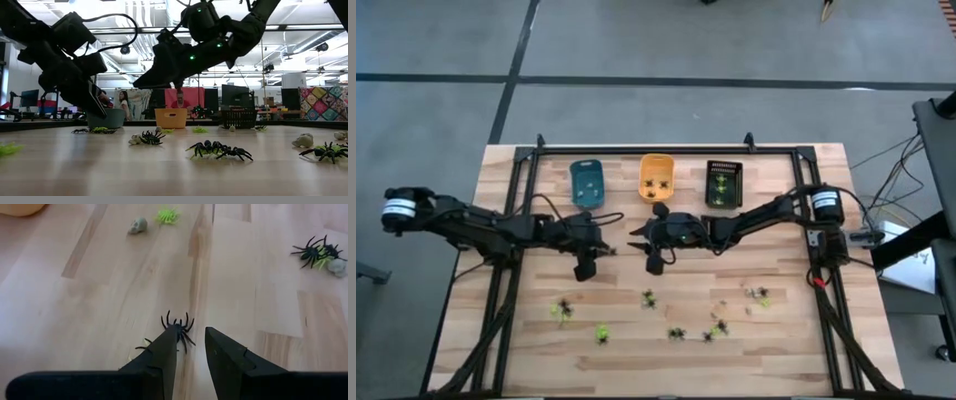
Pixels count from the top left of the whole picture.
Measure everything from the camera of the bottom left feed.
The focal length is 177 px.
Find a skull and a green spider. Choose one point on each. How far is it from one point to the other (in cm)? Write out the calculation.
Skull: at (137, 226), depth ≈ 17.8 cm
Green spider: at (169, 215), depth ≈ 19.3 cm
Offset across the image ≈ 3.7 cm
Depth offset = 19.3 − 17.8 = 1.5 cm
Total distance = √(offset across the image² + depth offset²) = √(3.7² + 1.5²) = 4.0 cm
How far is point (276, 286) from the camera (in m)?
0.17
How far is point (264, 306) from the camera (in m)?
0.16
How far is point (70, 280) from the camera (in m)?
0.15
